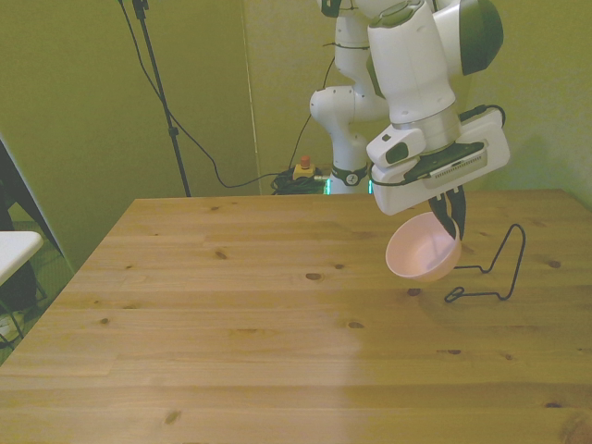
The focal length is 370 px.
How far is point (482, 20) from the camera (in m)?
0.468
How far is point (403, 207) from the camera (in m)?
0.537
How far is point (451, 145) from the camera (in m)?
0.497
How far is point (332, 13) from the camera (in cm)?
82.4
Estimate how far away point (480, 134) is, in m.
0.503
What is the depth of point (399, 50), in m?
0.430
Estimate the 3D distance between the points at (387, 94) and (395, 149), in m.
0.071
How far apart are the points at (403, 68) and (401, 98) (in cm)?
3.7
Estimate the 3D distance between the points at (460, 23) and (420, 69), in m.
0.113
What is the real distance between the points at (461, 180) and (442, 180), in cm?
2.8
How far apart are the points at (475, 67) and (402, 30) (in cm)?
15.1
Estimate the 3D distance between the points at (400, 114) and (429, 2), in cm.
26.6
